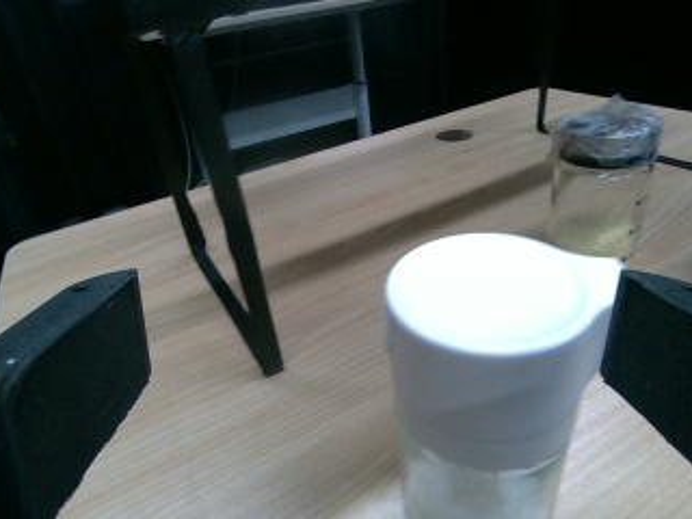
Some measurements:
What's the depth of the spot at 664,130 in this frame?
22.1 in.

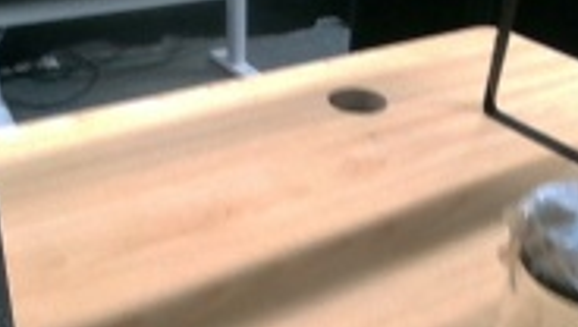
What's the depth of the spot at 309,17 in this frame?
88.5 in.

